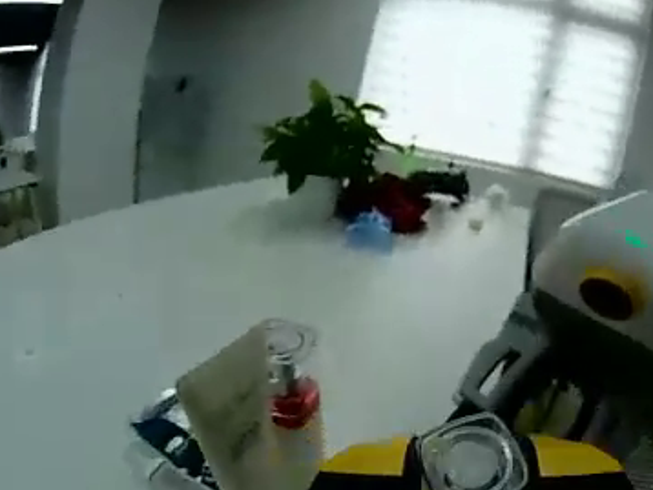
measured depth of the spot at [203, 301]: 0.6 meters.
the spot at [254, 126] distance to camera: 2.7 meters.
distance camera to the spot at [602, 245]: 0.1 meters.
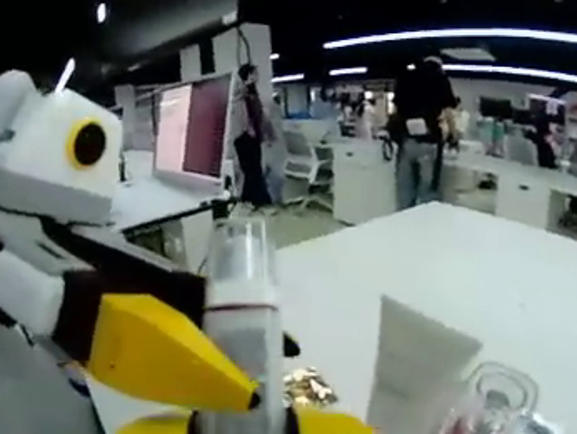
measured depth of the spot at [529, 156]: 2.9 meters.
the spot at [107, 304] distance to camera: 0.1 meters.
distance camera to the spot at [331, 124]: 3.5 meters.
